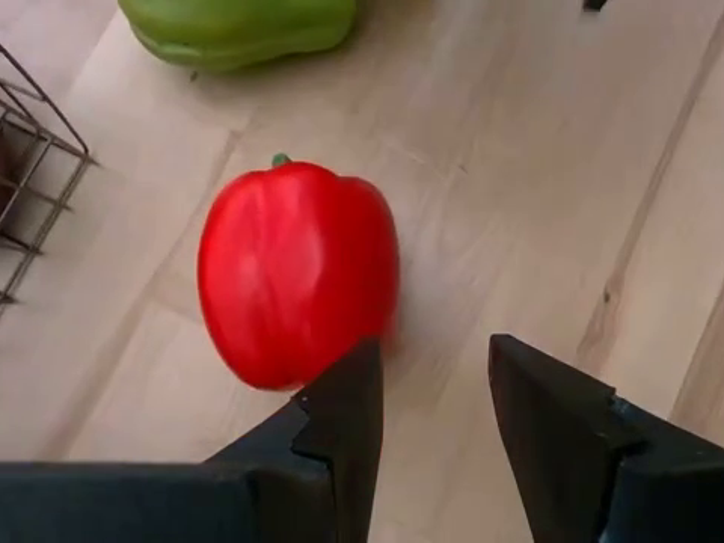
Input: Please find the distance between the pepper seen at (296, 272) and the gripper's fingertips. [centimetres] A rough figure will do.
Output: 7
